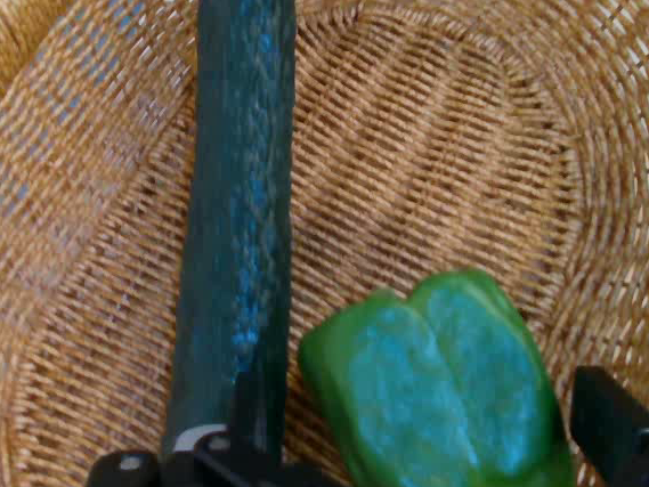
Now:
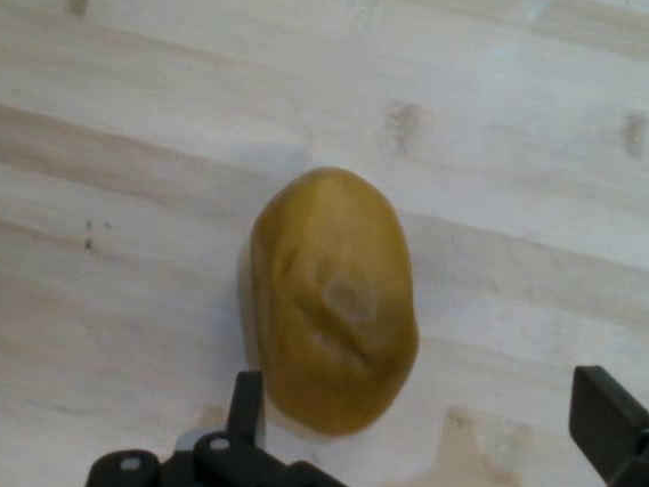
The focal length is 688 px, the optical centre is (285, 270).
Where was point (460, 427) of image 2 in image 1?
out of view
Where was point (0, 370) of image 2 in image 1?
out of view
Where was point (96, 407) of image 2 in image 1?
out of view
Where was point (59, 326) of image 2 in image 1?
out of view
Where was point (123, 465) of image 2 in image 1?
on the gripper
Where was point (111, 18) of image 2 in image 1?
out of view
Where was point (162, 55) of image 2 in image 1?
out of view
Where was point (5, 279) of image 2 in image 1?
out of view
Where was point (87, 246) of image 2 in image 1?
out of view
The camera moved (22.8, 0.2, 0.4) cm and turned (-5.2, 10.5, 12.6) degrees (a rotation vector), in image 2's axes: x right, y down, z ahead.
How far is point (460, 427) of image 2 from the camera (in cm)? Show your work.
In image 1: out of view, so can't triangulate
Depth by eye ~ 26.3 cm
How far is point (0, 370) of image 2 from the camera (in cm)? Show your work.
In image 1: out of view, so can't triangulate
Depth by eye ~ 26.4 cm
